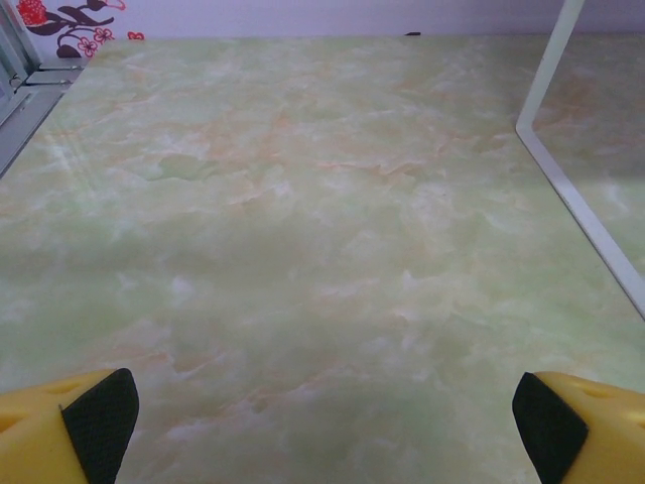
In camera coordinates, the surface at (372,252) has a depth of 21.6 cm.
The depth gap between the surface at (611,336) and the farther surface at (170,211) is 5.2 cm.
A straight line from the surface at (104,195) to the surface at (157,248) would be 6.2 cm long.
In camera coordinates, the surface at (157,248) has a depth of 21.6 cm.
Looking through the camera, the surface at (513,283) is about 20.3 cm away.
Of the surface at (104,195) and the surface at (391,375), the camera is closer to the surface at (391,375).
